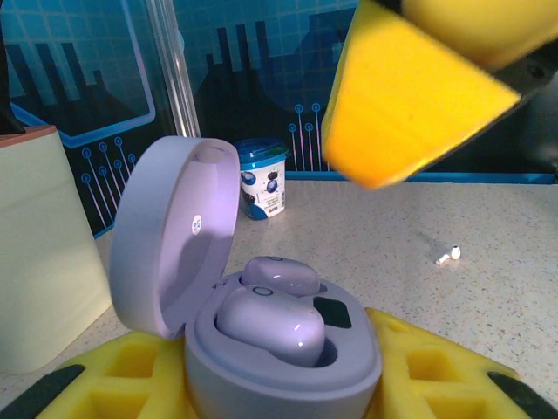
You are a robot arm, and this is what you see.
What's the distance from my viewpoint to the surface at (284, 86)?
69.2 centimetres.
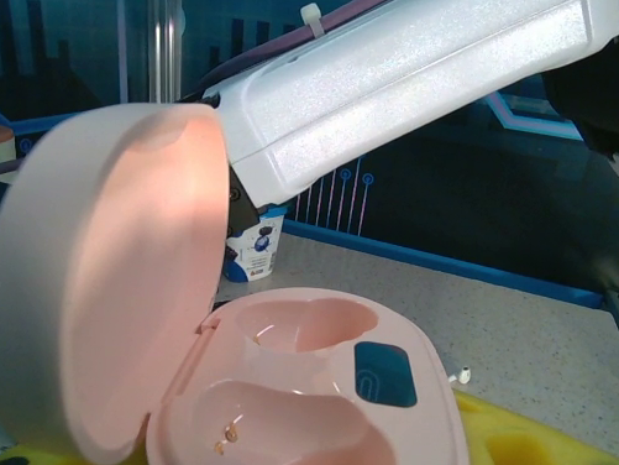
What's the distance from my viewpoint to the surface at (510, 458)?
6.7 centimetres.
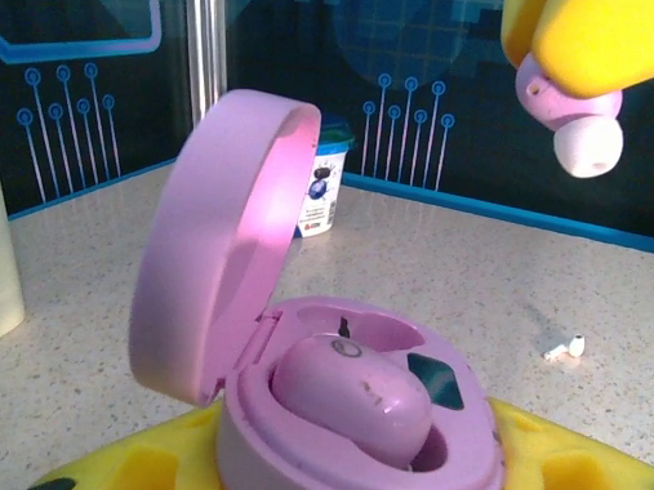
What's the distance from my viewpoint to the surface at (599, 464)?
6.4 centimetres.
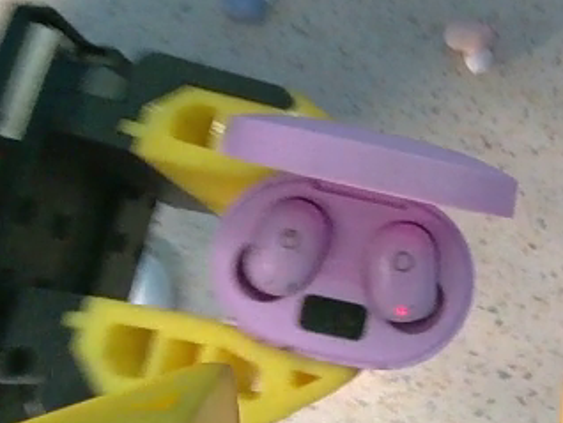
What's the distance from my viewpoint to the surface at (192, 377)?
9.0 centimetres.
